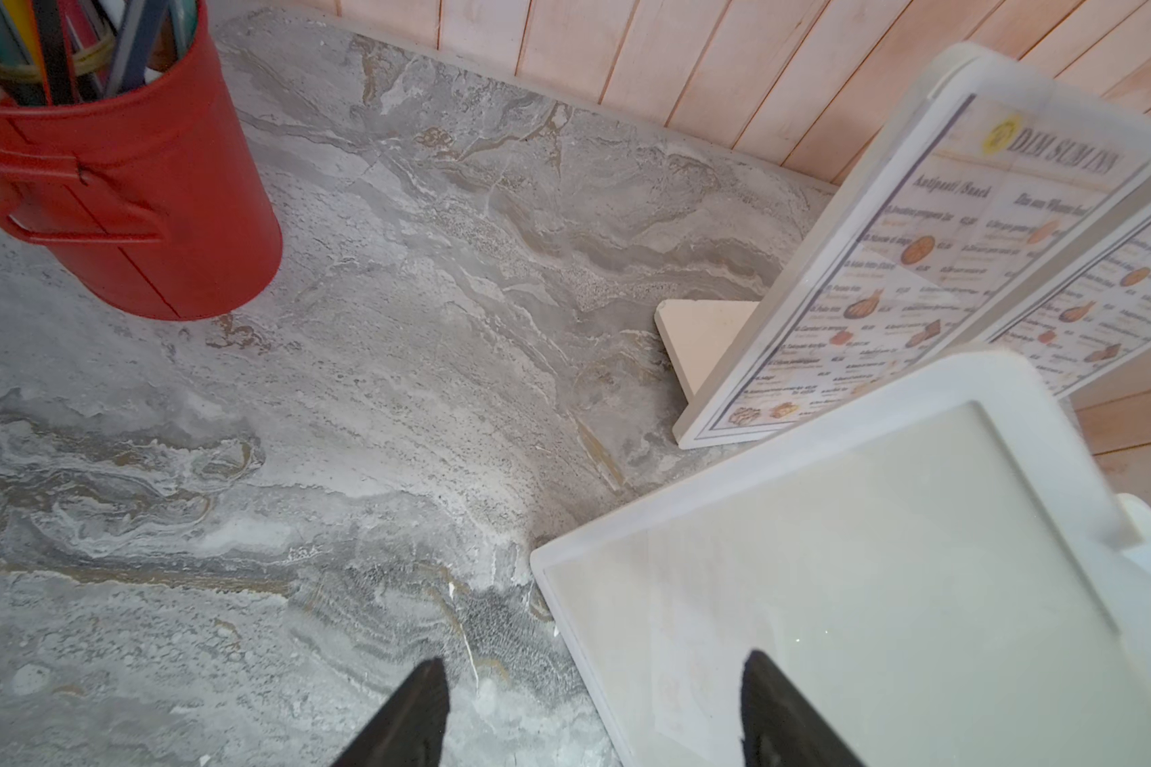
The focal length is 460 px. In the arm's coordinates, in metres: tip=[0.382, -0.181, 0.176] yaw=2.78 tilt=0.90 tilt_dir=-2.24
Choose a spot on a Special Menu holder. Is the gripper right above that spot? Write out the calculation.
Special Menu holder: at (999, 159)
Where the gripper would land: (483, 634)
Offset right in the image ≈ 0.159 m
Offset up in the image ≈ 0.164 m
Image right, in the arm's axes = (cos(yaw), sin(yaw)) = (cos(2.78), sin(2.78)) = (-0.935, 0.354)
Image up, in the arm's axes = (-sin(yaw), cos(yaw)) = (-0.354, -0.935)
Move = offset right × image right + offset up × image up = 0.159 × (-0.935, 0.354) + 0.164 × (-0.354, -0.935) = (-0.207, -0.097) m
Goal = tip + move = (0.382, -0.181) + (-0.207, -0.097) = (0.175, -0.278) m
Length of the move = √((-0.207)² + (-0.097)²) = 0.229 m
Lined up (within 0.02 m)? 0.229 ≥ 0.02, so no
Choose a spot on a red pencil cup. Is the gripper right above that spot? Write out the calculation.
Red pencil cup: at (124, 181)
Where the gripper would land: (483, 634)
Offset right in the image ≈ -0.148 m
Offset up in the image ≈ 0.143 m
Image right, in the arm's axes = (cos(yaw), sin(yaw)) = (cos(2.78), sin(2.78)) = (-0.935, 0.354)
Image up, in the arm's axes = (-sin(yaw), cos(yaw)) = (-0.354, -0.935)
Move = offset right × image right + offset up × image up = -0.148 × (-0.935, 0.354) + 0.143 × (-0.354, -0.935) = (0.088, -0.186) m
Goal = tip + move = (0.382, -0.181) + (0.088, -0.186) = (0.470, -0.367) m
Length of the move = √(0.088² + (-0.186)²) = 0.206 m
Lined up (within 0.02 m)? 0.206 ≥ 0.02, so no
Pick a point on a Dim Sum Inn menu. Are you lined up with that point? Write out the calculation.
Dim Sum Inn menu: at (1085, 317)
Where the gripper would land: (483, 634)
Offset right in the image ≈ 0.387 m
Offset up in the image ≈ 0.188 m
Image right, in the arm's axes = (cos(yaw), sin(yaw)) = (cos(2.78), sin(2.78)) = (-0.935, 0.354)
Image up, in the arm's axes = (-sin(yaw), cos(yaw)) = (-0.354, -0.935)
Move = offset right × image right + offset up × image up = 0.387 × (-0.935, 0.354) + 0.188 × (-0.354, -0.935) = (-0.428, -0.039) m
Goal = tip + move = (0.382, -0.181) + (-0.428, -0.039) = (-0.046, -0.220) m
Length of the move = √((-0.428)² + (-0.039)²) = 0.430 m
Lined up (within 0.02 m)? 0.430 ≥ 0.02, so no
